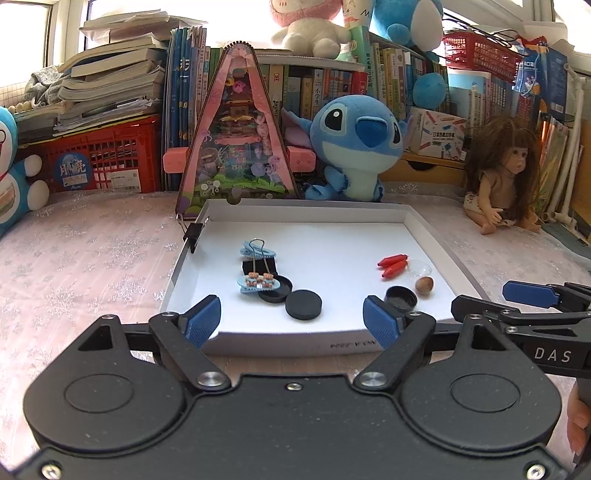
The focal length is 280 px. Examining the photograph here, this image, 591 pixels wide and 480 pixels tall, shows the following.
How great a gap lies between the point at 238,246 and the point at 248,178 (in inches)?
4.25

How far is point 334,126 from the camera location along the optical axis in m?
0.367

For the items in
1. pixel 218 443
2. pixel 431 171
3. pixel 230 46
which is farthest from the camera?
pixel 431 171

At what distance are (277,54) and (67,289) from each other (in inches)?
18.89

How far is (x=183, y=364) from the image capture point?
2.51 inches

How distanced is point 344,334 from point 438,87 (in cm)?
51.0

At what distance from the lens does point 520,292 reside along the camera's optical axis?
0.184 meters

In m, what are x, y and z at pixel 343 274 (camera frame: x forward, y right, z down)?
(0.300, 0.055, 0.046)

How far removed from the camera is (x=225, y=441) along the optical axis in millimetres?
40

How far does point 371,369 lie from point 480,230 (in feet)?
1.617

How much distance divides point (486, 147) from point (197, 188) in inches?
20.43

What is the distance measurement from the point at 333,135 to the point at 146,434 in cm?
38.7

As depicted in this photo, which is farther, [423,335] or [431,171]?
[431,171]

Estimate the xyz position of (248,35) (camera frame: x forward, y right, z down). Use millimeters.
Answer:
(510, -106, -455)

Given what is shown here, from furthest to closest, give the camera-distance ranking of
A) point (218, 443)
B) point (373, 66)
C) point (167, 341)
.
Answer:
1. point (373, 66)
2. point (167, 341)
3. point (218, 443)

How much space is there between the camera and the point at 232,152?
367 mm

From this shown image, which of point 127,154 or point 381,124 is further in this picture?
point 127,154

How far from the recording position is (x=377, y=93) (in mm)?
500

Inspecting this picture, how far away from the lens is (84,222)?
0.339 metres

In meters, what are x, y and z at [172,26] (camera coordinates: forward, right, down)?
(0.355, -0.218, -0.370)

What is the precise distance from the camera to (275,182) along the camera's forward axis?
1.277 ft

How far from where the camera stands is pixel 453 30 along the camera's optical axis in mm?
457

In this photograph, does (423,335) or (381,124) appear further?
(381,124)
